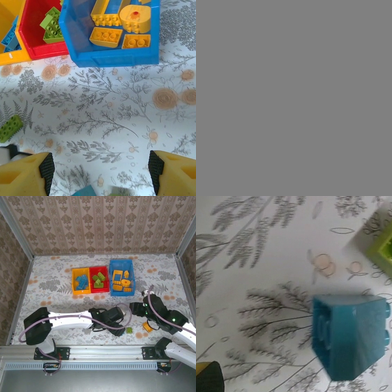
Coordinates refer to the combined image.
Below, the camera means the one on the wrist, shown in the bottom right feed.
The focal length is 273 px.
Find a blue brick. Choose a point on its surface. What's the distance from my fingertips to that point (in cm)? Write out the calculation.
Where the fingertips would meet: at (323, 374), depth: about 9.4 cm
Blue brick: at (349, 337), depth: about 11.1 cm
Ahead = object depth - fingertip depth = 11.1 - 9.4 = 1.7 cm
Right of the fingertips: about 1.1 cm
Down from the fingertips: about -0.9 cm
Total distance = sqrt(ahead^2 + right^2 + down^2) = sqrt(1.7^2 + 1.1^2 + (-0.9)^2) = 2.2 cm
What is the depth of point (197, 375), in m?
0.078
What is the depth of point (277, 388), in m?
0.153
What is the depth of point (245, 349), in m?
0.149
